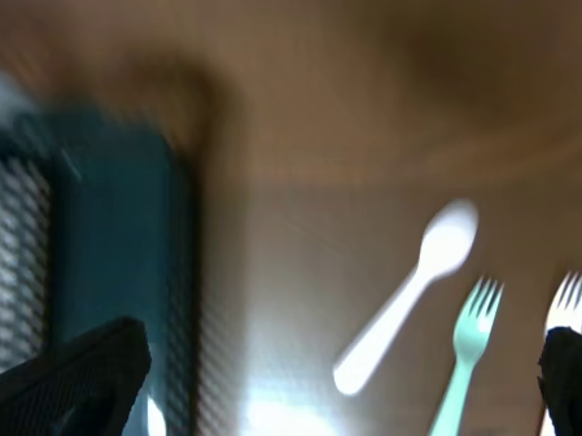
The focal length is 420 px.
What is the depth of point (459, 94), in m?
0.314
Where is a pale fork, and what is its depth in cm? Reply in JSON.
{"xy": [568, 308], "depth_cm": 30.4}
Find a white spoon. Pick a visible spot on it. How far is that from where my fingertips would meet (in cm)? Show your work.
Where the fingertips would meet: pixel (340, 355), depth ≈ 9.5 cm
White spoon: pixel (453, 226), depth ≈ 30.9 cm
Forward = object depth - fingertip depth = 30.9 - 9.5 = 21.4 cm
Right of the fingertips ≈ 8.2 cm
Down from the fingertips ≈ -1.6 cm
Distance = √(forward² + right² + down²) = √(21.4² + 8.2² + (-1.6)²) = 23.0 cm
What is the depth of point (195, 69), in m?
0.319
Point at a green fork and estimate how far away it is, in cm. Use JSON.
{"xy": [476, 319], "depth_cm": 30.6}
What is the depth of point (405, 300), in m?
0.310
